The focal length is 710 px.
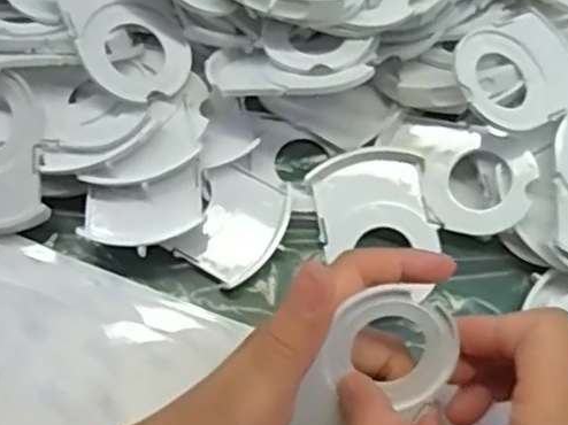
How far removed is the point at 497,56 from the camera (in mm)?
348

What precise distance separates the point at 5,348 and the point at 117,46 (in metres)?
0.150

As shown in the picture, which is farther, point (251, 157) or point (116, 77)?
point (251, 157)

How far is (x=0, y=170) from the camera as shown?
1.096 ft

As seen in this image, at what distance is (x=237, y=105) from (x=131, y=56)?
0.058 metres

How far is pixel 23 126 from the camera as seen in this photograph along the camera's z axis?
1.101ft

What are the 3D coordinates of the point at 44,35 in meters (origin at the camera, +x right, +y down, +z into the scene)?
(-0.113, -0.084, 0.334)

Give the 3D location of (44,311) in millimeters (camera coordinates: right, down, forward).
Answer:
(-111, 46, 331)

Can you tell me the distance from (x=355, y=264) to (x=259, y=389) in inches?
2.83

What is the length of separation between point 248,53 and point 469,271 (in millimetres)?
156

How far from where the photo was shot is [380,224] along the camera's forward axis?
1.150 ft

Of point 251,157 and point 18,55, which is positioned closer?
point 18,55

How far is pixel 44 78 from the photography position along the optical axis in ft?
1.124

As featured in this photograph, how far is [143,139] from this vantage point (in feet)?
1.104

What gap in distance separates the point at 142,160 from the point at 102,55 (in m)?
0.052

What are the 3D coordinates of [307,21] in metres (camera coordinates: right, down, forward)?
(0.011, -0.089, 0.329)

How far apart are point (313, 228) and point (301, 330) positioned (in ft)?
0.397

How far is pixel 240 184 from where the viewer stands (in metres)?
0.358

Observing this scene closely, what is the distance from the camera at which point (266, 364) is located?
24.1 centimetres

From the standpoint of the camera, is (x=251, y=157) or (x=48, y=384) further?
(x=251, y=157)

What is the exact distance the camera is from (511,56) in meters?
0.346
